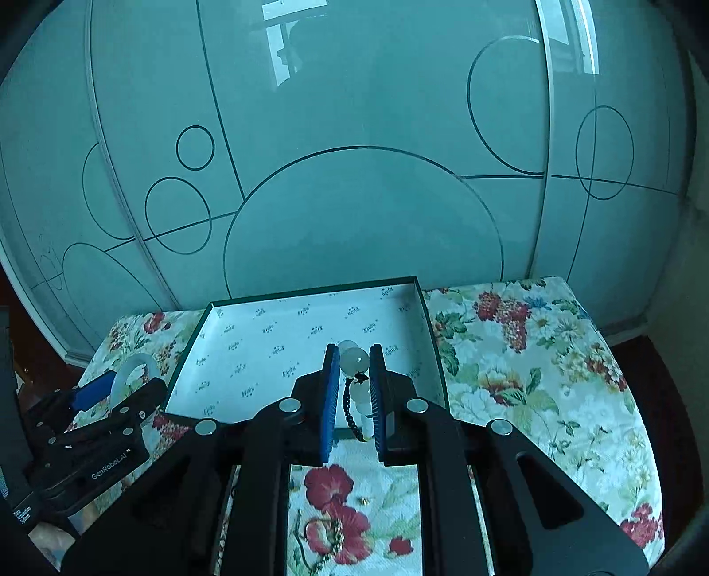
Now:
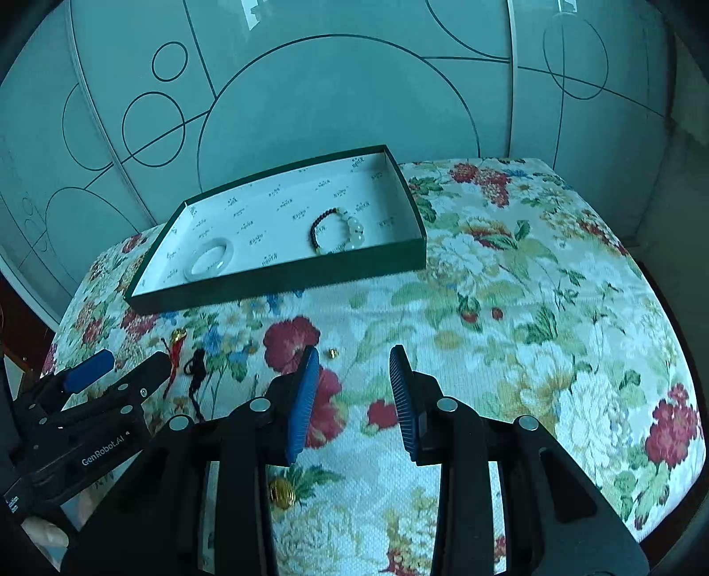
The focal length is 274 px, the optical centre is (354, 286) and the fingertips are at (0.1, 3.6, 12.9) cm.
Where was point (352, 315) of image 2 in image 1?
[380, 469]
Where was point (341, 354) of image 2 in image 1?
[371, 502]
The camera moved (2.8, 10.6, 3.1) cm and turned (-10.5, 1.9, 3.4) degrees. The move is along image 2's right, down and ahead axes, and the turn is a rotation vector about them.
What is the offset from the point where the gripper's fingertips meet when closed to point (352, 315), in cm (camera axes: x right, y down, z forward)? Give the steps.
Match in image 1: (380, 469)
Lens distortion: too large to triangulate
Depth by eye ≈ 21.2 cm
Right of the camera = (x - centre x) * depth / focal length = (352 - 354) * 21.2 / 274 = -0.2 cm
Down from the camera = (y - centre y) * depth / focal length = (315 - 286) * 21.2 / 274 = 2.2 cm
From the fingertips = (right, down, depth) - fingertips = (-0.2, 2.2, 21.2) - (0.1, 3.6, 12.9) = (-0.3, -1.4, 8.3) cm
Is that point where the fingertips would close? no
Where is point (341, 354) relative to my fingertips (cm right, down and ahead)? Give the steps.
Match in image 1: (371, 502)
Lens distortion: too large to triangulate
Depth by eye ≈ 19.1 cm
Right of the camera ≈ -0.9 cm
Down from the camera ≈ 4.9 cm
From the fingertips = (right, down, depth) - fingertips = (-0.9, 4.9, 19.1) - (0.1, 3.6, 12.9) = (-1.0, 1.3, 6.2) cm
Is that point where the fingertips would close? no
